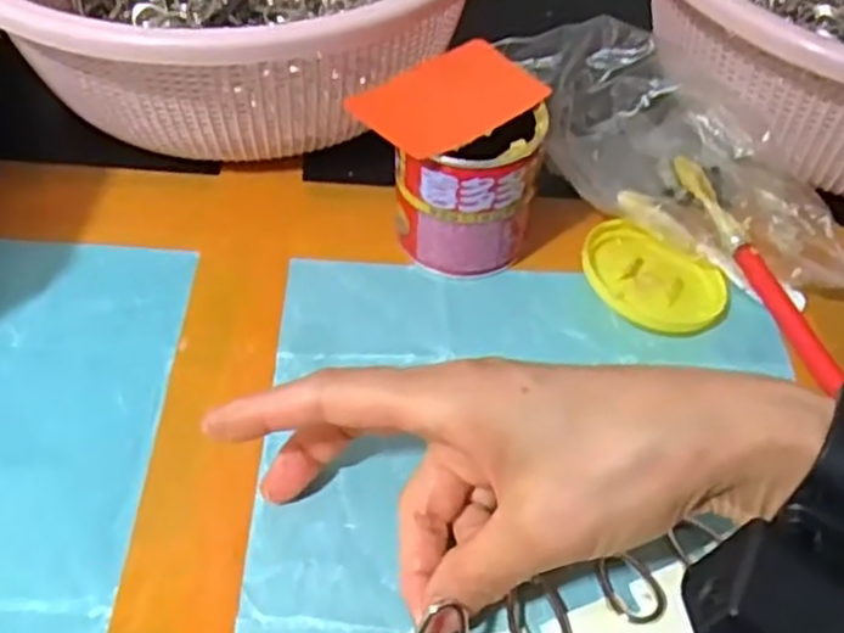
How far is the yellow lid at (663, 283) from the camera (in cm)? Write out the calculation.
Edges: (583, 245), (721, 317)
Actual span ≈ 7.2 cm
Span in the image = √((721 - 583)² + (317 - 245)²) = 156 px
Focal length ≈ 830 px
Distance = focal length · actual span / span in the image = 830 · 7.2 / 156 = 38.3 cm
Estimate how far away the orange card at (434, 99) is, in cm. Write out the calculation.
Edges: (344, 104), (549, 88)
Actual span ≈ 9.0 cm
Span in the image = √((549 - 344)² + (104 - 88)²) = 206 px
Distance = focal length · actual span / span in the image = 830 · 9.0 / 206 = 36.3 cm
